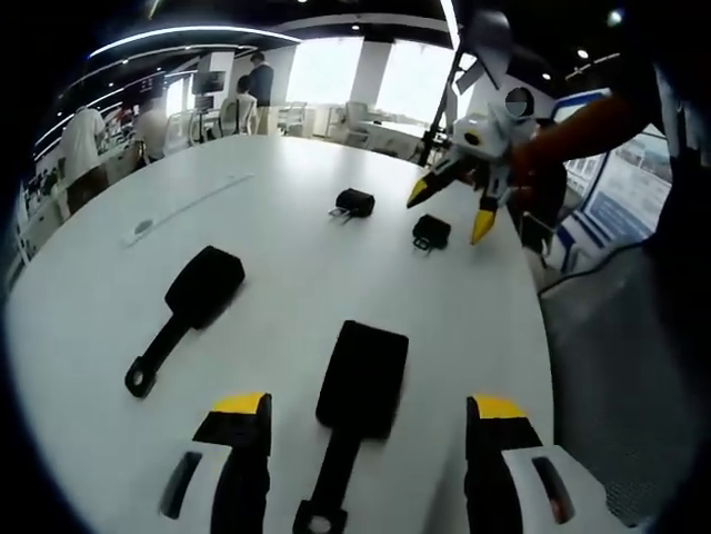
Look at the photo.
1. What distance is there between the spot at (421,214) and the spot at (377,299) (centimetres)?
roughly 23.0 centimetres
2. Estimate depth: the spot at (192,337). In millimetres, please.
roughly 156 millimetres
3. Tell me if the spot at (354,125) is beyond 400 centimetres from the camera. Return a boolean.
false
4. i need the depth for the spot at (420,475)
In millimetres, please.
roughly 118 millimetres
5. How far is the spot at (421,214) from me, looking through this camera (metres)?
roughly 0.389 metres
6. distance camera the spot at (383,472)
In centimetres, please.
roughly 11.8 centimetres
